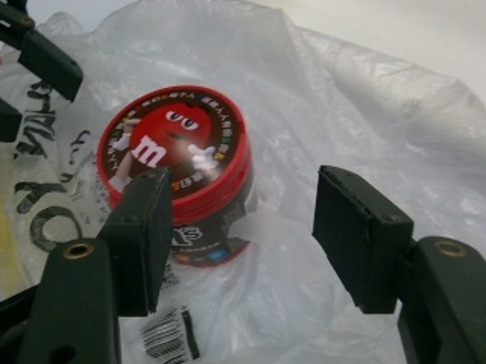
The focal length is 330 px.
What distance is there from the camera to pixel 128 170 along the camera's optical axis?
0.420 feet

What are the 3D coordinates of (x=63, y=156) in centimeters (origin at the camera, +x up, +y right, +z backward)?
(1.7, -12.0, -21.3)

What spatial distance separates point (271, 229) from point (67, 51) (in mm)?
192

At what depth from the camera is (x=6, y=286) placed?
0.16 m

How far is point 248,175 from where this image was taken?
143 millimetres

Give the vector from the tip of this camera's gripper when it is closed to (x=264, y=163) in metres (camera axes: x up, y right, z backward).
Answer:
(0.018, 0.011, -0.096)

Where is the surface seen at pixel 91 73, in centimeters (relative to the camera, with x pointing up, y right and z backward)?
(7.8, -10.9, -23.1)

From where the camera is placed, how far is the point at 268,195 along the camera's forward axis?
19.7 centimetres

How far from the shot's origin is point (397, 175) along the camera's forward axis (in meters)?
0.20

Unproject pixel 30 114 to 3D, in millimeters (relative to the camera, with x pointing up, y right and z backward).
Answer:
(48, -150, -224)

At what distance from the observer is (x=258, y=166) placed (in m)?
0.21

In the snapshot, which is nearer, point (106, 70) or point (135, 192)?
point (135, 192)

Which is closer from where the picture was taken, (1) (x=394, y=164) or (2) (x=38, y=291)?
(2) (x=38, y=291)

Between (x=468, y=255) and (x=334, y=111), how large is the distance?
17.1cm

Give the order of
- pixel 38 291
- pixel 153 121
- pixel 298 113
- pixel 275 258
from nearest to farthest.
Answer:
pixel 38 291, pixel 153 121, pixel 275 258, pixel 298 113

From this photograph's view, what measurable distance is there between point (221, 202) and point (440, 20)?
0.25m

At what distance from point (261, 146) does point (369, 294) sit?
14.8cm

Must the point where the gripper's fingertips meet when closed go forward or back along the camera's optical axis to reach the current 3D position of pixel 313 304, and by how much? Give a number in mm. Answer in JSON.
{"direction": "forward", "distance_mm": 50}

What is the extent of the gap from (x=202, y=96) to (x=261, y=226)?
81 millimetres

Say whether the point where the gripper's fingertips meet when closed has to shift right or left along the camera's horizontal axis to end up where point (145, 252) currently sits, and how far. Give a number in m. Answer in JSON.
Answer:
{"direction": "left", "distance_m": 0.024}

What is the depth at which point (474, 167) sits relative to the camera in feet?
0.64

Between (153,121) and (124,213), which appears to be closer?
(124,213)

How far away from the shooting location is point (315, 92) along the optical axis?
235mm

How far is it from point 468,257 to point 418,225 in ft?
0.41

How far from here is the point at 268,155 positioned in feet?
0.69

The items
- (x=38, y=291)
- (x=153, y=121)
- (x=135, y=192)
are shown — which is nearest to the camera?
(x=38, y=291)

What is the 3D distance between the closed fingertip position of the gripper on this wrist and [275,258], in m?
0.07
